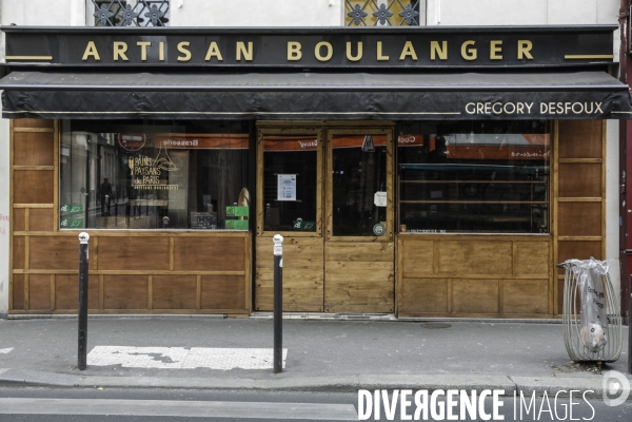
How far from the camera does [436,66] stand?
998 cm

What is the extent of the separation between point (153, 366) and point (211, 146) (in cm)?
377

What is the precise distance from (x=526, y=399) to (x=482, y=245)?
364cm

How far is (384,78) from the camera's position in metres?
9.84

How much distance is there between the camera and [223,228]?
10539 millimetres

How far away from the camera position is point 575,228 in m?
10.2

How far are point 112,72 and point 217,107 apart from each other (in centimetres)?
182

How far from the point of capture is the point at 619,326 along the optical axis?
7.52m

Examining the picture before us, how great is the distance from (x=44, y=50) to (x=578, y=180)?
7627 mm

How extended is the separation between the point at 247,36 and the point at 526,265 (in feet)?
16.6

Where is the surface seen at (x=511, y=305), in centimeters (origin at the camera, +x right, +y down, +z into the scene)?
(277, 133, 1036)

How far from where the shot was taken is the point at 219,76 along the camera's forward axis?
32.9ft

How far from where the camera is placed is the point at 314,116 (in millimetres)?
9398

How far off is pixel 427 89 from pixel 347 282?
301 centimetres

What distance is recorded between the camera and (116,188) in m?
10.6

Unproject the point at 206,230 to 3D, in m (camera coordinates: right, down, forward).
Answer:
(-1.56, 0.28, 10.49)

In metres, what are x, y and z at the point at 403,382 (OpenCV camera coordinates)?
(0.86, 1.68, 7.20)

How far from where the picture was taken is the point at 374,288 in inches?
416
